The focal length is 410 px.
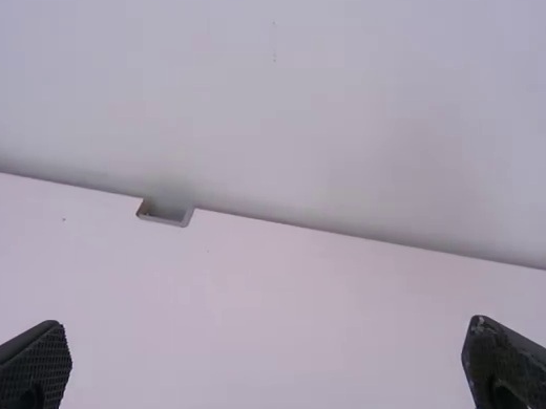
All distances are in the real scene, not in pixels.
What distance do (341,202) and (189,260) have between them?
0.599ft

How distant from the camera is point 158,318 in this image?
15.76 inches

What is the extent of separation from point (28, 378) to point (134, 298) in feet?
1.152

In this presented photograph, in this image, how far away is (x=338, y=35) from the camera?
1.100 feet

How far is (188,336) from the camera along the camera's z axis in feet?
1.279

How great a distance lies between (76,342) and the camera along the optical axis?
1.244ft

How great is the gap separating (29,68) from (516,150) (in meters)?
0.492

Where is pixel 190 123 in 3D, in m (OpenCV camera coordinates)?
(-0.088, -0.086, 0.433)

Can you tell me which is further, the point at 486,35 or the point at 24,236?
the point at 24,236

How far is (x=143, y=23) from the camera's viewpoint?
35.9 cm

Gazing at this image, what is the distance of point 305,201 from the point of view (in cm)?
48.5

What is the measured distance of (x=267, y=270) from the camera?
1.461 feet

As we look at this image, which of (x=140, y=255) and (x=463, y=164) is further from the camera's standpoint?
(x=140, y=255)

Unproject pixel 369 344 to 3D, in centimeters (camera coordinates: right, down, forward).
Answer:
(9.0, 13.2, 39.5)

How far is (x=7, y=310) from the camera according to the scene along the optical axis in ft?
1.293

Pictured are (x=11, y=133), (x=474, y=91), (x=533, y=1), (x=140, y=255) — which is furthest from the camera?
(x=11, y=133)

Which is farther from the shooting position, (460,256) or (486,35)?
(460,256)

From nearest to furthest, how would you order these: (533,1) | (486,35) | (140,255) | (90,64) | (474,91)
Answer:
(533,1) → (486,35) → (474,91) → (90,64) → (140,255)

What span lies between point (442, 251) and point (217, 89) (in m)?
0.323

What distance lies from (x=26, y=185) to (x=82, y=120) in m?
0.129

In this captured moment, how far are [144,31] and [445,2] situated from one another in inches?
9.98

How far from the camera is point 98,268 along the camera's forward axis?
43.4 centimetres

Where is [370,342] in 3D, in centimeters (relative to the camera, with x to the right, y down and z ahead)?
(9.2, 13.1, 39.7)
